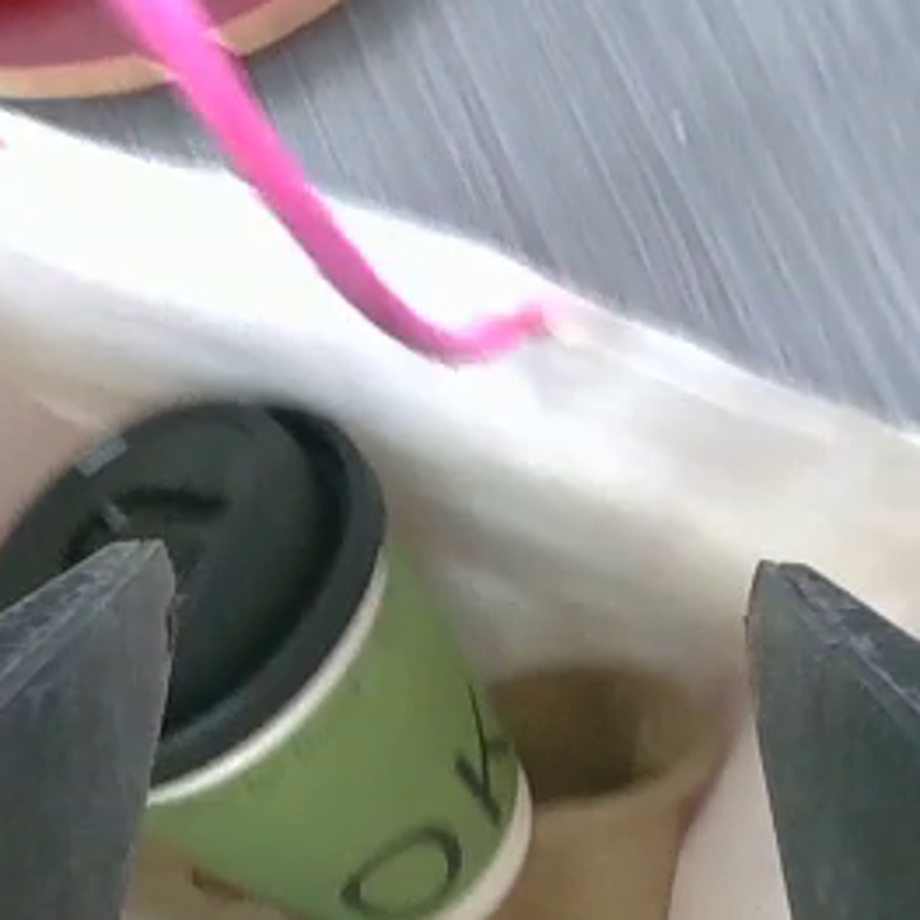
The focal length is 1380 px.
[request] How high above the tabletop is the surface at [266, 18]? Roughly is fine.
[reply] around 24 mm
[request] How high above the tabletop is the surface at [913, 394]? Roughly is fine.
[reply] around 0 mm
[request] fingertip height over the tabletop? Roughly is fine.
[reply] around 266 mm
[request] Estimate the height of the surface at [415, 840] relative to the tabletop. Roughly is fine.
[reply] around 124 mm
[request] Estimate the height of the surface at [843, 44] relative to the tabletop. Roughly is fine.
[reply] around 0 mm
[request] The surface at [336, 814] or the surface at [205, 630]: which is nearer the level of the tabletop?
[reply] the surface at [336, 814]
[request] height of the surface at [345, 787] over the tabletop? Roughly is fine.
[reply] around 150 mm
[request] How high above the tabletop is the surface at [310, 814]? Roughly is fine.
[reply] around 151 mm
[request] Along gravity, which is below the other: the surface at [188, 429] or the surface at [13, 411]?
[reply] the surface at [13, 411]
